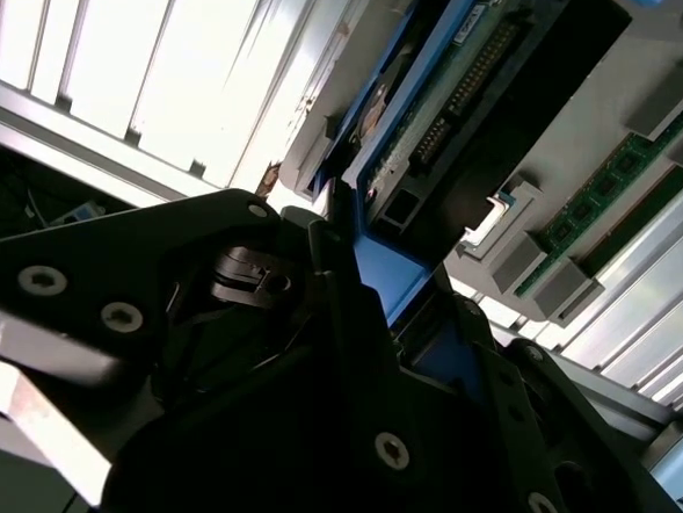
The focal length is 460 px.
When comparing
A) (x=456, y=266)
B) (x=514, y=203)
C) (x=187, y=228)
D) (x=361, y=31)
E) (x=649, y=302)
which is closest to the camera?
(x=187, y=228)

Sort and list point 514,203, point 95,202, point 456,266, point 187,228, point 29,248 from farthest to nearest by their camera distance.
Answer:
1. point 95,202
2. point 456,266
3. point 514,203
4. point 187,228
5. point 29,248

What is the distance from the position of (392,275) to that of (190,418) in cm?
7.1

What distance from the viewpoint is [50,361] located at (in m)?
0.062

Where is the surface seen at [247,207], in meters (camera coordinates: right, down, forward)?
(-0.022, -0.012, 0.109)

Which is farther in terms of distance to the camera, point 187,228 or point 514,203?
point 514,203

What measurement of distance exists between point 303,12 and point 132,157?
12.6 cm

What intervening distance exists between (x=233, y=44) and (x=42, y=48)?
0.101 metres

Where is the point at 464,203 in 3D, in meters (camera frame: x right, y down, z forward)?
(0.030, -0.013, 0.114)

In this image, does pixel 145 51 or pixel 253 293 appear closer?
pixel 253 293

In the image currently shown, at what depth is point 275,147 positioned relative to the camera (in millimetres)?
264

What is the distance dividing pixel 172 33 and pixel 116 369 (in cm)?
22.3

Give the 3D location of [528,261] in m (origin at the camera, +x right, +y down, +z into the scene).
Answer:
(0.109, 0.003, 0.269)

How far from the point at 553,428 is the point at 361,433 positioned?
5.6 centimetres

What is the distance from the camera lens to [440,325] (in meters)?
0.122

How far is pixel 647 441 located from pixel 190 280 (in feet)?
1.418

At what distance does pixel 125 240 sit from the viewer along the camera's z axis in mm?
81

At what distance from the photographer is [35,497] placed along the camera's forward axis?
1197 mm

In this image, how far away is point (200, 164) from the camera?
0.269 meters

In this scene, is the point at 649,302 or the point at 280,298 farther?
the point at 649,302

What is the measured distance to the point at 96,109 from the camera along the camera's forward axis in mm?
252

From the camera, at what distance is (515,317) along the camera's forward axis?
32.3cm

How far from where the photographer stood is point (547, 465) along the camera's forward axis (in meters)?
0.074
